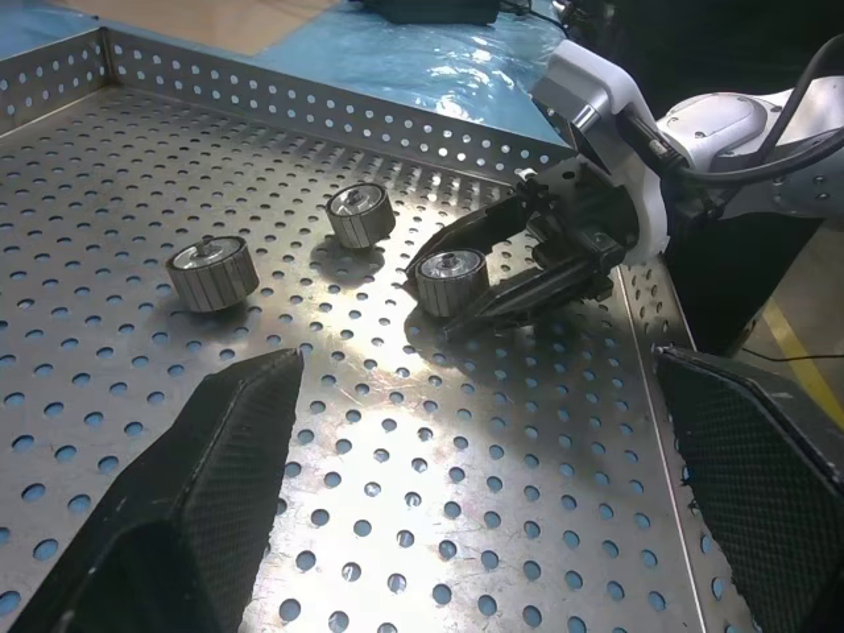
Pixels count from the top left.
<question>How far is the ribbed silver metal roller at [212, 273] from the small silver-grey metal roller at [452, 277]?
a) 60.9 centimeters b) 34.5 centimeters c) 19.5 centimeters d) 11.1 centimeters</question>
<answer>d) 11.1 centimeters</answer>
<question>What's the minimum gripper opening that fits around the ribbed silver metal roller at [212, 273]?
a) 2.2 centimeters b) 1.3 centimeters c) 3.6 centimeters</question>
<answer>c) 3.6 centimeters</answer>
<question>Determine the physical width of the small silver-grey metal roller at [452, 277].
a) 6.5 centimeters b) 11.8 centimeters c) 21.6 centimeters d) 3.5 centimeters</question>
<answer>d) 3.5 centimeters</answer>
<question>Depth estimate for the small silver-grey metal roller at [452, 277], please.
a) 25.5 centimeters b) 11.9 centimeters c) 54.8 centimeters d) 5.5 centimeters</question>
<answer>a) 25.5 centimeters</answer>
